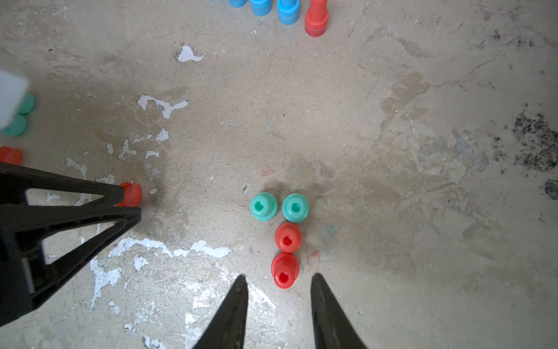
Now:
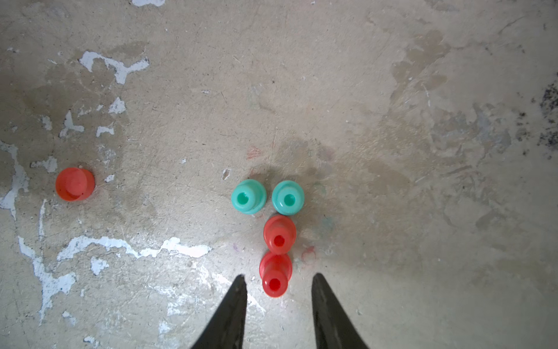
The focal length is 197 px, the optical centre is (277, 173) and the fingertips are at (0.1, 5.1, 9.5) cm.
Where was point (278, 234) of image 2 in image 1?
[286, 235]
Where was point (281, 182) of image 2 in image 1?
[290, 194]
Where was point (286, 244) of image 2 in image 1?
[293, 244]
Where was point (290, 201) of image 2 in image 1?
[297, 208]
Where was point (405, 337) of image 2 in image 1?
[403, 338]
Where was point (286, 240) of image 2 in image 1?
[293, 241]
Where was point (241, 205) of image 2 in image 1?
[257, 211]
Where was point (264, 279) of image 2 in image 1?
[275, 274]
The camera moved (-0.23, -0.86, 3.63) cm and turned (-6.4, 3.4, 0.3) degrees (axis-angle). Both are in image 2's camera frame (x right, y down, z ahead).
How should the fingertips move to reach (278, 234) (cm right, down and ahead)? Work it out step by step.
In image 1: (286, 235)
Lens distortion: small
With the camera's turn undone = (286, 235) rotated by (6.4, -3.4, -0.3) degrees = (274, 211)
Parallax in y = 211 - 234 = -23 px
Pixels from centre = 211 - 173 = 38 px
Depth = (focal length * move down - pixels from centre * move ahead) / parallax = (197 * (-0.86) - 38 * 3.63) / (-23) = (-169.42 - 137.94) / (-23) = -307.36 / (-23) = 13.4 cm
Right of the camera: about 0.0 cm
Down from the camera: about 3.8 cm
From the fingertips = (right, down, depth) - fingertips = (0.0, 3.8, 13.4) - (0.1, 5.1, 9.5) = (-0.1, -1.3, 3.9) cm
Would the fingertips close on that exact spot? no
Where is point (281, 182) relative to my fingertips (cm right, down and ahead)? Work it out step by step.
In image 1: (290, 194)
Lens distortion: small
With the camera's turn undone = (290, 194) rotated by (6.4, -3.4, -0.3) degrees = (278, 172)
Parallax in y = 172 - 182 = -10 px
Pixels from centre = 172 - 173 = -1 px
Depth = (focal length * move down - pixels from centre * move ahead) / parallax = (197 * (-0.86) - (-1) * 3.63) / (-10) = (-169.42 - (-3.63)) / (-10) = -165.79 / (-10) = 16.6 cm
Right of the camera = (x - centre x) * depth / focal length = (281 - 277) * 16.6 / 197 = 0.3 cm
Down from the camera = (y - centre y) * depth / focal length = (182 - 173) * 16.6 / 197 = 0.8 cm
From the fingertips = (right, down, depth) - fingertips = (0.3, 0.8, 16.6) - (0.1, 5.1, 9.5) = (0.2, -4.3, 7.1) cm
Would the fingertips close on that exact spot? no
